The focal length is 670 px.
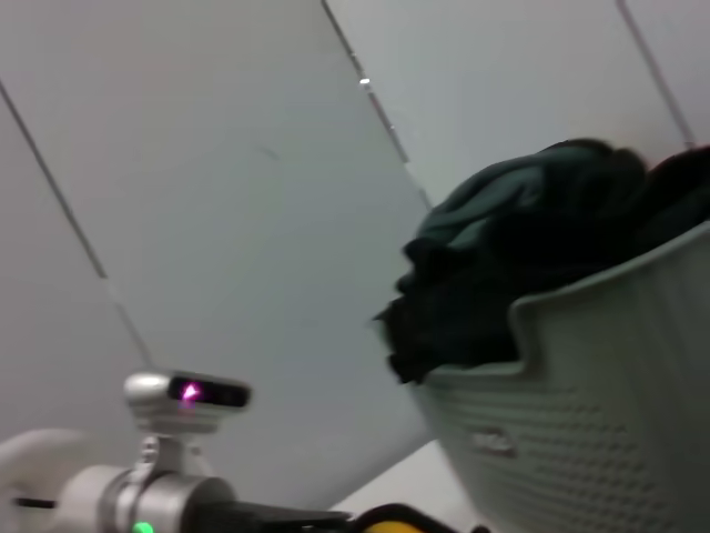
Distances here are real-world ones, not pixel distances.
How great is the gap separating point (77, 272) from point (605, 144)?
56.8cm

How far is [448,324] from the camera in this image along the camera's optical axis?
0.419m

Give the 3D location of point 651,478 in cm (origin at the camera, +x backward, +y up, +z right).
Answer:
(-31.6, -9.8, 13.5)

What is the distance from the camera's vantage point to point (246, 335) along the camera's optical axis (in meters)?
0.808

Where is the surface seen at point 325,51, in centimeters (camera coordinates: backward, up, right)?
(-89.0, 28.6, -4.8)

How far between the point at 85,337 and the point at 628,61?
616mm

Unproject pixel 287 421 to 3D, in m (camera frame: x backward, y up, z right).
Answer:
(-0.811, -0.184, -0.090)

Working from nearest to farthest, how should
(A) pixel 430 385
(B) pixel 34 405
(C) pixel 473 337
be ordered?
(C) pixel 473 337 < (A) pixel 430 385 < (B) pixel 34 405

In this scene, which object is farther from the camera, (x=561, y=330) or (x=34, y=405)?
(x=34, y=405)

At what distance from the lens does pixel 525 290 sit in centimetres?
32.3

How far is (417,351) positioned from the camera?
1.463ft

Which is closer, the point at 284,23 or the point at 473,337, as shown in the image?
the point at 473,337

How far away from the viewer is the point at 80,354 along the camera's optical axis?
0.749 metres

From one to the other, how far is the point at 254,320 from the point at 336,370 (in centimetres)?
12.0

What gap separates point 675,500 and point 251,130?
662mm

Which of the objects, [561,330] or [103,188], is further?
[103,188]

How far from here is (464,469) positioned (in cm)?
52.4

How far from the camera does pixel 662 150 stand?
23.23 inches

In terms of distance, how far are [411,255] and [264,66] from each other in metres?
0.448

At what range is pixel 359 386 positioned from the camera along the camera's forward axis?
0.843m

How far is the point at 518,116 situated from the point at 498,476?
0.397 metres

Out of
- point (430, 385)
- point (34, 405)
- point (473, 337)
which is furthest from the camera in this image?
point (34, 405)

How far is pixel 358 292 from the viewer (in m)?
0.857
